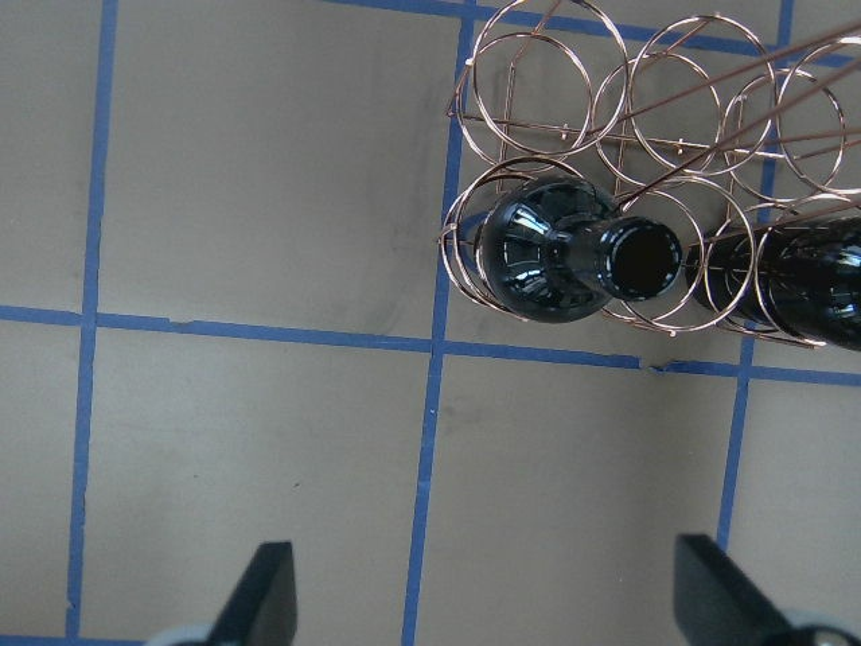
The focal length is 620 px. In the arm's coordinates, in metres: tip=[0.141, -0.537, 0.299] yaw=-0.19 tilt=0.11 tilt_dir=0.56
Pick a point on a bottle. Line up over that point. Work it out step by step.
Bottle: at (557, 252)
Spot straight below the gripper: (420, 394)
Error right in the image ≈ 0.050 m
Error up in the image ≈ 0.086 m
Image right, in the arm's axes = (cos(yaw), sin(yaw)) = (cos(-0.19), sin(-0.19)) = (0.982, -0.189)
Image up, in the arm's axes = (-sin(yaw), cos(yaw)) = (0.189, 0.982)
Move = error right × image right + error up × image up = 0.050 × (0.982, -0.189) + 0.086 × (0.189, 0.982) = (0.065, 0.075) m
New position = tip + move = (0.141, -0.537) + (0.065, 0.075) = (0.206, -0.462) m
Length of the move = √(0.065² + 0.075²) = 0.099 m
Lined up before the move (within 0.02 m)? 0.099 ≥ 0.02, so no
